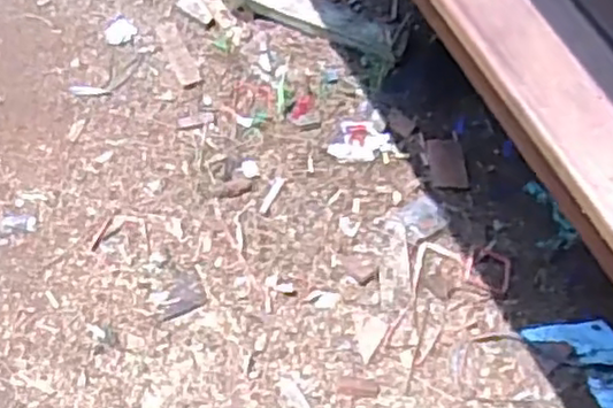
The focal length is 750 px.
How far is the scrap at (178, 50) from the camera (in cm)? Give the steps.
Edge pixels: (160, 23), (194, 86)
Actual size ≈ 13.1 cm
Size in pixels = sqrt((194 - 160)^2 + (86 - 23)^2) = 72 px
Distance from the camera = focal length * actual size / size in pixels = 750 * 13.1 / 72 = 136.5 cm
